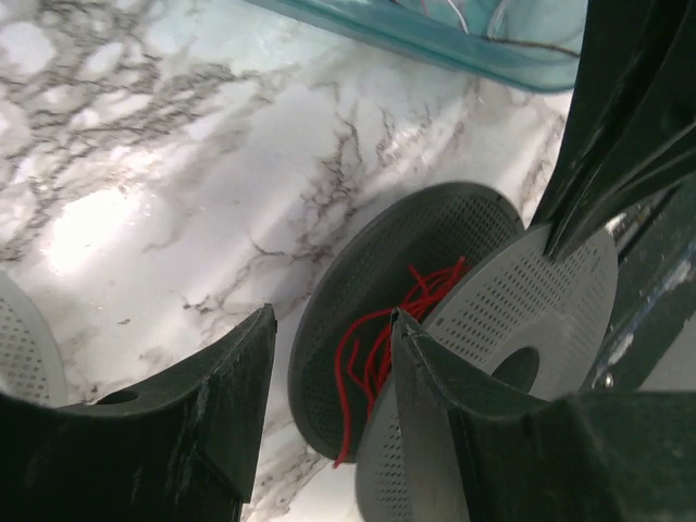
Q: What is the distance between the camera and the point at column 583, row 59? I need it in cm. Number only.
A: 13.9
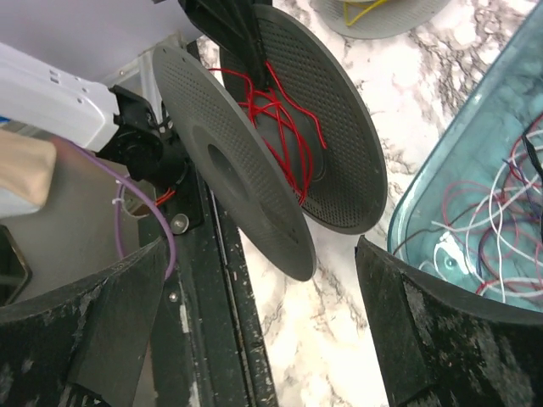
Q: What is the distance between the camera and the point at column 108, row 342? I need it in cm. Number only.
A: 9.6
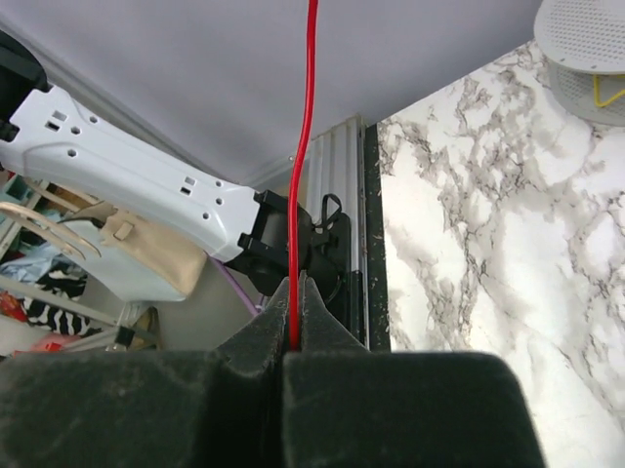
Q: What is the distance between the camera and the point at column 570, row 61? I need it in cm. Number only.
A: 32.4
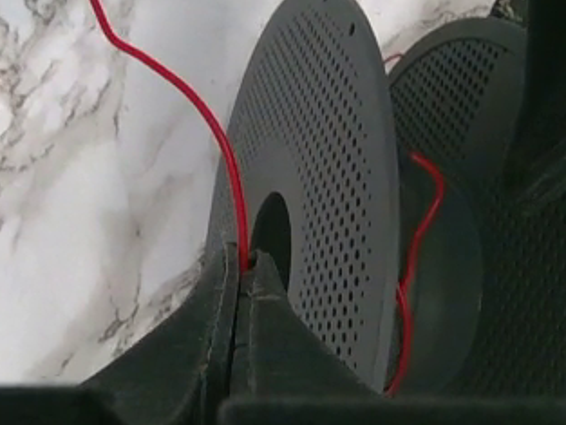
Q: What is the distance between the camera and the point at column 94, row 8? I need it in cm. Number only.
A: 31.8
